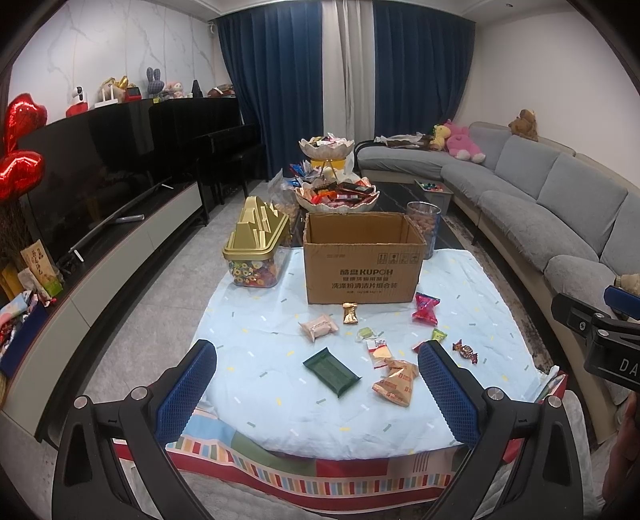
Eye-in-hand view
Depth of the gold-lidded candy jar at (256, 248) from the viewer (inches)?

21.0 in

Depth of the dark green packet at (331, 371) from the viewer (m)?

0.394 m

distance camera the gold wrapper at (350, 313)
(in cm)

49.9 cm

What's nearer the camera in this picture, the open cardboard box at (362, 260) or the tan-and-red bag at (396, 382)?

the tan-and-red bag

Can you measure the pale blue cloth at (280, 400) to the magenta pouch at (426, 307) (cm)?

33.7 cm

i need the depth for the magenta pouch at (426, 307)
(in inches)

18.6 in

